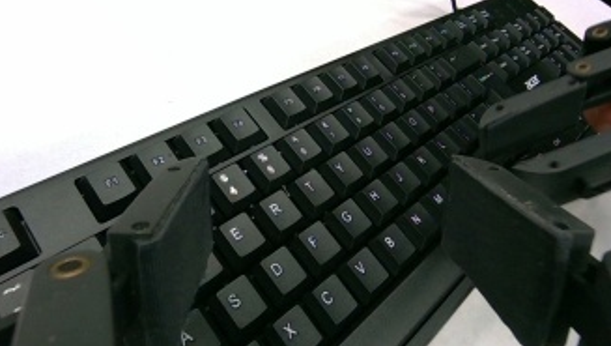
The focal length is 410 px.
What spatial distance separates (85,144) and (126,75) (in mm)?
45

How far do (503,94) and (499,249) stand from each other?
207 millimetres

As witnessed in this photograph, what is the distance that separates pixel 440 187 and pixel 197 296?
4.78 inches

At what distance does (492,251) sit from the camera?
0.08 meters

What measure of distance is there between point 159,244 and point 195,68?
163mm

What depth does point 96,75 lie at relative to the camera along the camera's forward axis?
19.0cm

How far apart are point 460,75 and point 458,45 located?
3.4 cm

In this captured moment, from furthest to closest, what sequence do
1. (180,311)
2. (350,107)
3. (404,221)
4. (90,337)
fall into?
1. (350,107)
2. (404,221)
3. (180,311)
4. (90,337)

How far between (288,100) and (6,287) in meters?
0.13

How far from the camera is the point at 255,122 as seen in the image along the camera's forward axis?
18.0 cm

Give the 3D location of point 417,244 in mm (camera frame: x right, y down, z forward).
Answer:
(48, 30, 176)

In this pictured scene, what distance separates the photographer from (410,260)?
0.17 metres

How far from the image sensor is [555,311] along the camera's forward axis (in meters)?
0.07

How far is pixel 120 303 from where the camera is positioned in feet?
0.21

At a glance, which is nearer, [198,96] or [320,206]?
[320,206]

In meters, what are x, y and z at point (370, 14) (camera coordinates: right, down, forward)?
(0.048, -0.117, 0.295)

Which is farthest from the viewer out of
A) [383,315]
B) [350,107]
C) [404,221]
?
[350,107]

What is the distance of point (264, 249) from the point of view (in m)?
0.15

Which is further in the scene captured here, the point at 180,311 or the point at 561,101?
the point at 561,101

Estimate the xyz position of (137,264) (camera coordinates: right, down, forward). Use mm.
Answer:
(-28, 15, 67)

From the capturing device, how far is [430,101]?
8.92 inches

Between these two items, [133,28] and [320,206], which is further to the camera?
[133,28]

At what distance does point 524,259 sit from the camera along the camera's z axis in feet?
0.24
